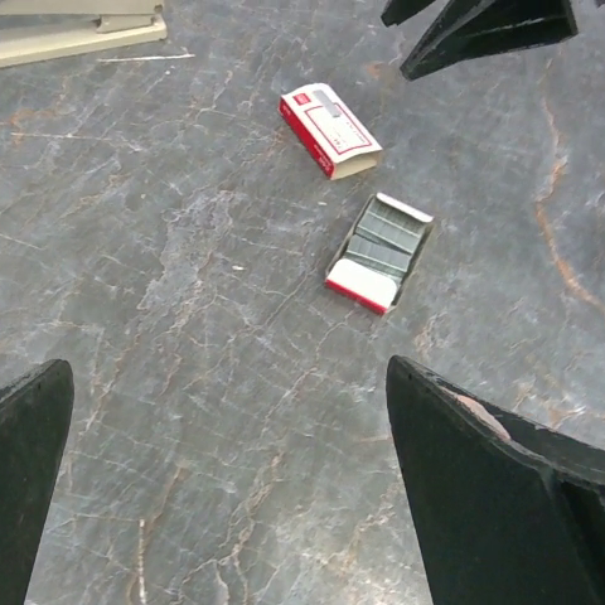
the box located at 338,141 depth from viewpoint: 339 mm.
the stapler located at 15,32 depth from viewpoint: 379 mm.
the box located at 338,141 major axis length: 70 mm.
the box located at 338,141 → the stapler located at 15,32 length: 239 mm.
